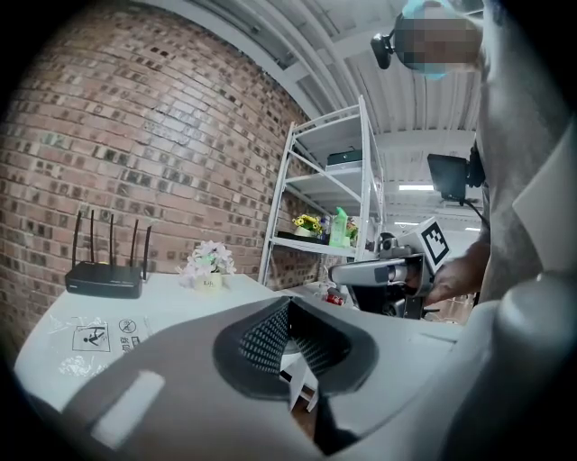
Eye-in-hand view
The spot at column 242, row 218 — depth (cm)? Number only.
80.2
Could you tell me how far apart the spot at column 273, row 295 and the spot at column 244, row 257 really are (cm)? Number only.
34.2
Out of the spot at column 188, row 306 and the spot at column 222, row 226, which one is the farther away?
spot at column 222, row 226
